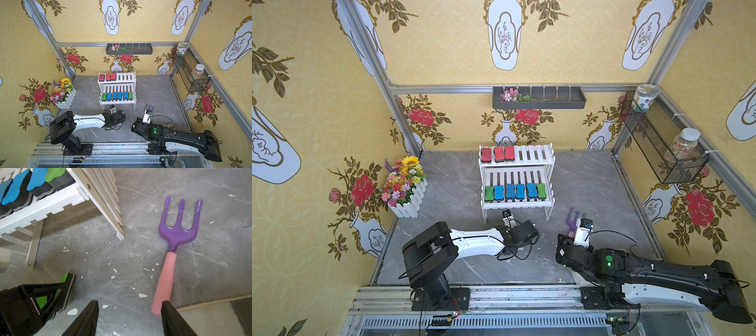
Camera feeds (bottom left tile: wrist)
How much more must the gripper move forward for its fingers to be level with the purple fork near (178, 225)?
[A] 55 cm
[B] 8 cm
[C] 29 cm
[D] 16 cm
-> [D] 16 cm
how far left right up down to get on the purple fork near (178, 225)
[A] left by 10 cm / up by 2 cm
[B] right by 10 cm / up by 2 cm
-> [B] right by 10 cm / up by 2 cm
